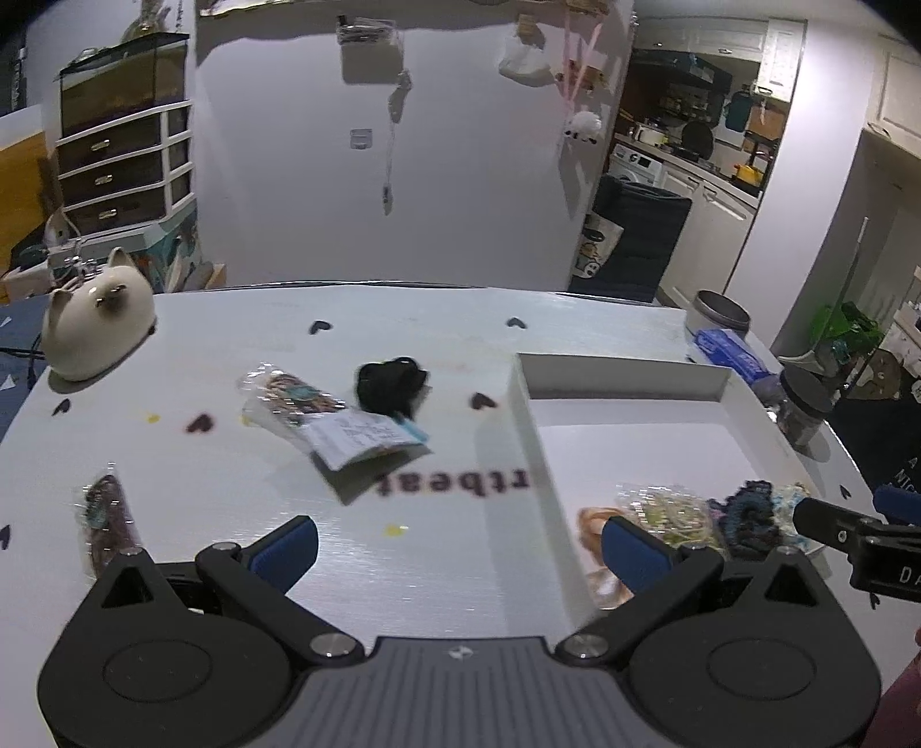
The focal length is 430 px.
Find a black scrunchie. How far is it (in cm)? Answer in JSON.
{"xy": [392, 383], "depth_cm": 39.4}
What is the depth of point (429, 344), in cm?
51.4
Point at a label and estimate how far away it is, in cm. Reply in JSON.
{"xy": [328, 420], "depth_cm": 36.8}
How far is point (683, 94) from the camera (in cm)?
219.5
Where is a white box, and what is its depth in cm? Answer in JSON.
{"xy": [628, 369], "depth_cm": 46.9}
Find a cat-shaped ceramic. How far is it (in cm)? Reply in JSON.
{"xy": [95, 325], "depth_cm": 36.4}
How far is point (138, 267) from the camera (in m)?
0.74
